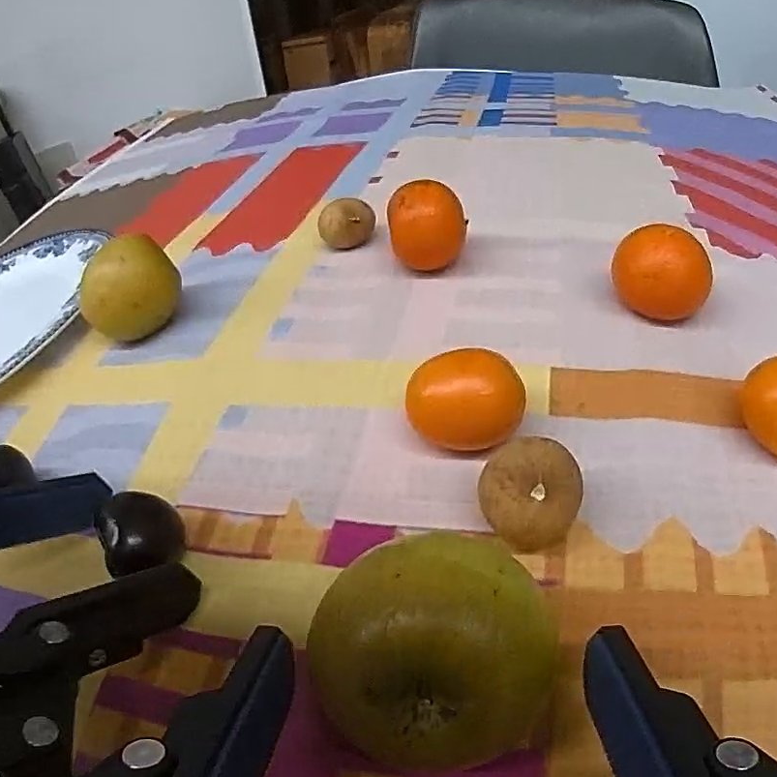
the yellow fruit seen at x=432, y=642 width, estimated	4.5 centimeters.
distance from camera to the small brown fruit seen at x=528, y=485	14.3 centimeters.
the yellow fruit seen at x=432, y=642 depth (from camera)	9.6 centimeters.
